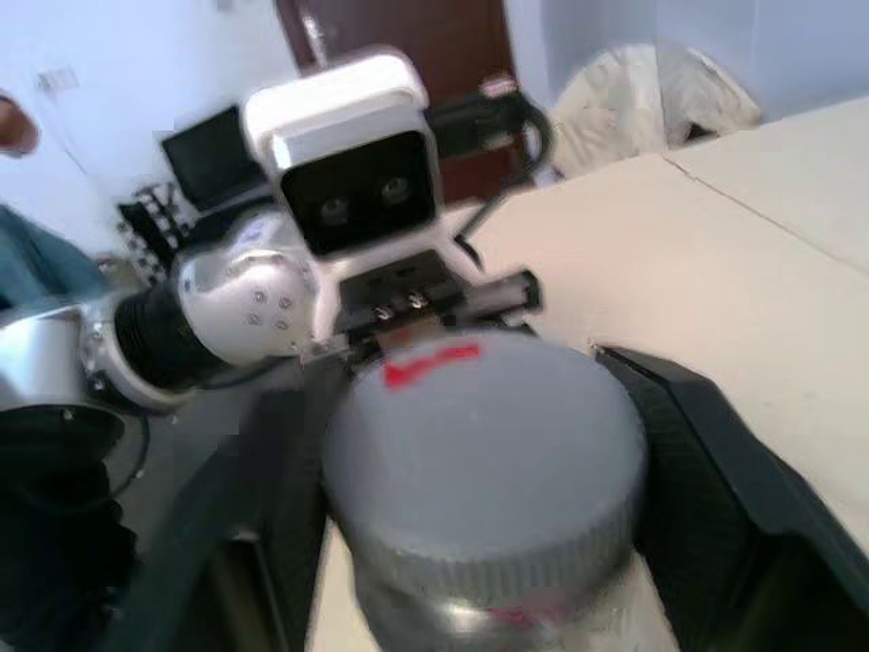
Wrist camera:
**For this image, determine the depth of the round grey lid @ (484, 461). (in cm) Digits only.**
7.4

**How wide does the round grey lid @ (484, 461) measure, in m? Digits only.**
0.045

